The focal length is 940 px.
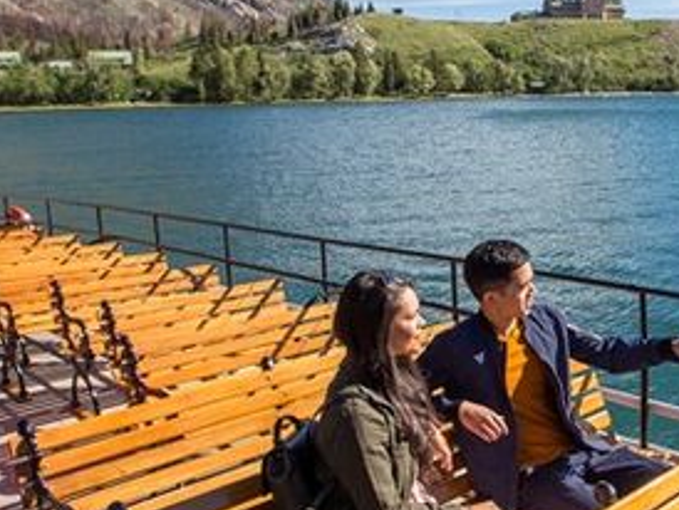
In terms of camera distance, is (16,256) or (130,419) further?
(16,256)

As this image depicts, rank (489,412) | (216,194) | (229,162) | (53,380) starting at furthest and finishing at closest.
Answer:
(229,162) → (216,194) → (53,380) → (489,412)

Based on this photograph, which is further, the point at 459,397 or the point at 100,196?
the point at 100,196

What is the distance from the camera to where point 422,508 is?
130 inches

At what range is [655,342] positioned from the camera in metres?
4.30

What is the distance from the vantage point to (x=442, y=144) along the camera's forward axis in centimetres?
7873

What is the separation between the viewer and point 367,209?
44.3m

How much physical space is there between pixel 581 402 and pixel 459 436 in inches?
38.3

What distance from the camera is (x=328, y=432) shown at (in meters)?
3.28

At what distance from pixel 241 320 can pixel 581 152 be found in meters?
67.5

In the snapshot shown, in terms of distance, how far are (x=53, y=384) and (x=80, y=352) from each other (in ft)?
3.28

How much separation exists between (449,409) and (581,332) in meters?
0.86

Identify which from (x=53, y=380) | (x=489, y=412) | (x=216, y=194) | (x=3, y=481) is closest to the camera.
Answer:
(x=489, y=412)

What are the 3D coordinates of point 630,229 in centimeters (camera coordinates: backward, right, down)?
(-3661, 1176, -104)

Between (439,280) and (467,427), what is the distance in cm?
2425

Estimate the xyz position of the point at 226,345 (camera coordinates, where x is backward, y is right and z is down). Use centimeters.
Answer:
(-651, -73, 60)

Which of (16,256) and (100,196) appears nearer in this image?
(16,256)

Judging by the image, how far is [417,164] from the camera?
62952 mm

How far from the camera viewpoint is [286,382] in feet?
15.1

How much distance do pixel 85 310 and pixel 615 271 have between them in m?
22.9

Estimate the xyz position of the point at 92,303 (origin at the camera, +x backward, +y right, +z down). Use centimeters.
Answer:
(-867, -211, 41)

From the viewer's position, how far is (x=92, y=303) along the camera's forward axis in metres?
8.67

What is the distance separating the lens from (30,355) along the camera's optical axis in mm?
10051
